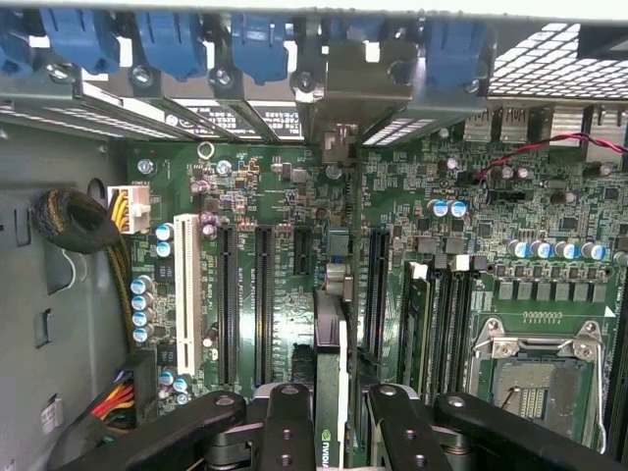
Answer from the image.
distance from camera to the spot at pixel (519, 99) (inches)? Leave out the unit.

7

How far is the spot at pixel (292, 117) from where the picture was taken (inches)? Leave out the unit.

5

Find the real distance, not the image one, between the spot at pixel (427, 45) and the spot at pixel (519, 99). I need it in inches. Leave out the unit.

4

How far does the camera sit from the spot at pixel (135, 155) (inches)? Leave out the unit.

8

